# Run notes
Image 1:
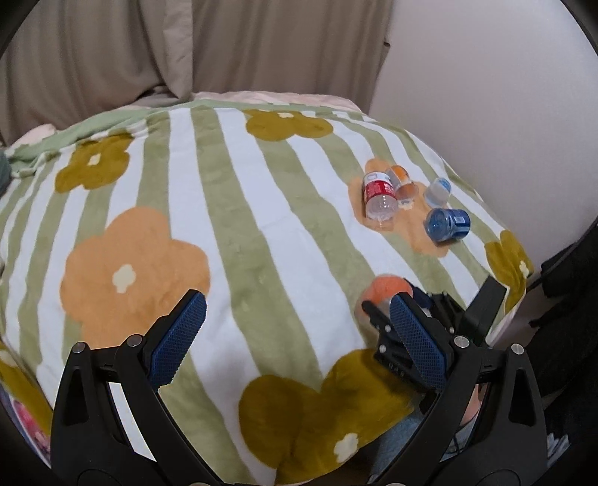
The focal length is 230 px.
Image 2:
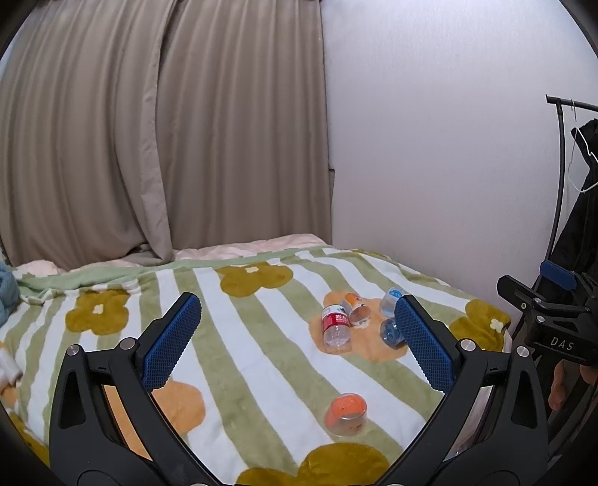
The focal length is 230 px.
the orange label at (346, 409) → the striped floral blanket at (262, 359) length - 23 centimeters
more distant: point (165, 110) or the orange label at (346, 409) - Point (165, 110)
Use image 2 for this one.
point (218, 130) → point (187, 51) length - 53 centimeters
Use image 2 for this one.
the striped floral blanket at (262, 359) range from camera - 45 centimeters
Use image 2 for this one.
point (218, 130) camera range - 106 centimeters
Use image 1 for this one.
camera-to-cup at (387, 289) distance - 28 centimeters
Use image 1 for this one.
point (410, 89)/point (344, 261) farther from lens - Point (410, 89)
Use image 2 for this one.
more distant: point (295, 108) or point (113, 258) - Point (295, 108)
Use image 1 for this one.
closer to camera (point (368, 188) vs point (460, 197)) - Point (368, 188)
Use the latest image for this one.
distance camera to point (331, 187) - 134 centimeters
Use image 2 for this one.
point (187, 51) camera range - 85 centimeters
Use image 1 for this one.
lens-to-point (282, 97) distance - 94 centimeters
